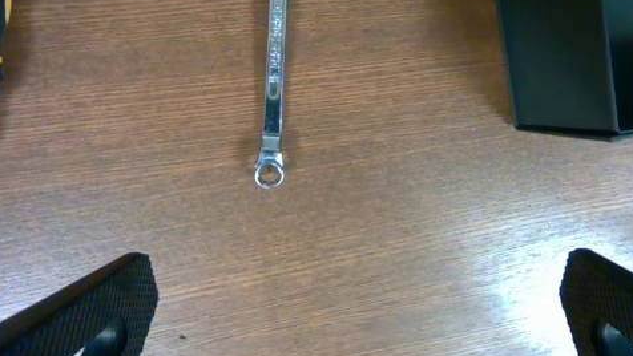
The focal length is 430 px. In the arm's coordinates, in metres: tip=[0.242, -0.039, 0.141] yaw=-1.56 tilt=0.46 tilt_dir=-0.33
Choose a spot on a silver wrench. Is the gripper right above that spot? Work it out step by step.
Silver wrench: pixel (273, 172)
Going straight down, the gripper lands at: (316, 173)
Offset right in the picture ≈ -0.024 m
Offset up in the picture ≈ 0.001 m
Picture right, in the arm's axes = (cos(yaw), sin(yaw)) = (cos(-1.56), sin(-1.56)) = (0.011, -1.000)
Picture up, in the arm's axes = (-sin(yaw), cos(yaw)) = (1.000, 0.011)
Move = offset right × picture right + offset up × picture up = -0.024 × (0.011, -1.000) + 0.001 × (1.000, 0.011) = (0.001, 0.024) m
Goal = tip + move = (0.242, -0.039) + (0.001, 0.024) = (0.243, -0.015) m
Length of the move = √(0.001² + 0.024²) = 0.024 m
Lined up (within 0.02 m)? 0.024 ≥ 0.02, so no
